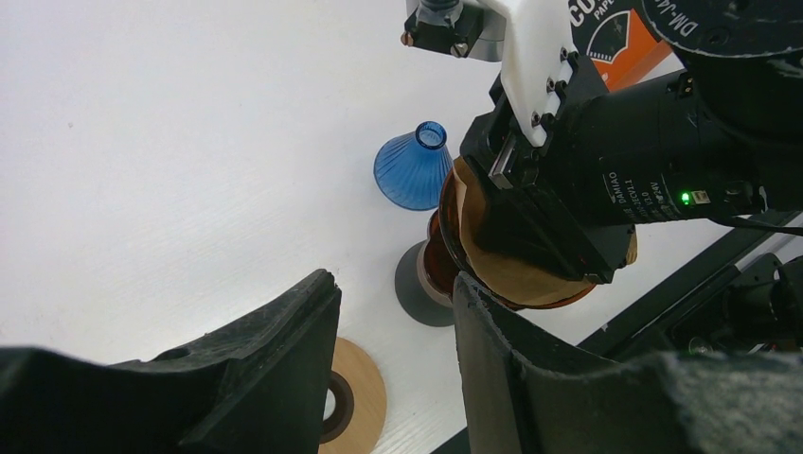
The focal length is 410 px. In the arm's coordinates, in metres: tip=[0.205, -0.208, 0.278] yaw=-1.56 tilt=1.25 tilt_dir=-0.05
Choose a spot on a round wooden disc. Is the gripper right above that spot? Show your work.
Round wooden disc: pixel (352, 364)
Going straight down, the gripper lands at: (356, 343)
Gap right in the image: about -0.003 m
Gap up in the image: about -0.021 m
Image right, in the arm's axes = (cos(yaw), sin(yaw)) = (cos(-1.56), sin(-1.56)) = (0.011, -1.000)
Image up, in the arm's axes = (-sin(yaw), cos(yaw)) = (1.000, 0.011)
Move = gap right * image right + gap up * image up = -0.003 * (0.011, -1.000) + (-0.021) * (1.000, 0.011) = (-0.021, 0.003) m
Goal = tip + move = (0.205, -0.208) + (-0.021, 0.003) = (0.184, -0.205) m
Distance to move = sqrt((-0.021)^2 + 0.003^2) = 0.021 m
Lined up (within 0.02 m)? 0.021 >= 0.02, so no
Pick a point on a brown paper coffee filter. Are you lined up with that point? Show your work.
Brown paper coffee filter: pixel (533, 288)
Going straight down, the gripper lands at: (356, 343)
Gap right in the image: about 0.078 m
Gap up in the image: about 0.009 m
Image right, in the arm's axes = (cos(yaw), sin(yaw)) = (cos(-1.56), sin(-1.56)) = (0.011, -1.000)
Image up, in the arm's axes = (-sin(yaw), cos(yaw)) = (1.000, 0.011)
Move = gap right * image right + gap up * image up = 0.078 * (0.011, -1.000) + 0.009 * (1.000, 0.011) = (0.010, -0.078) m
Goal = tip + move = (0.205, -0.208) + (0.010, -0.078) = (0.215, -0.286) m
Distance to move = sqrt(0.010^2 + (-0.078)^2) = 0.079 m
Lined up (within 0.02 m)? 0.079 >= 0.02, so no
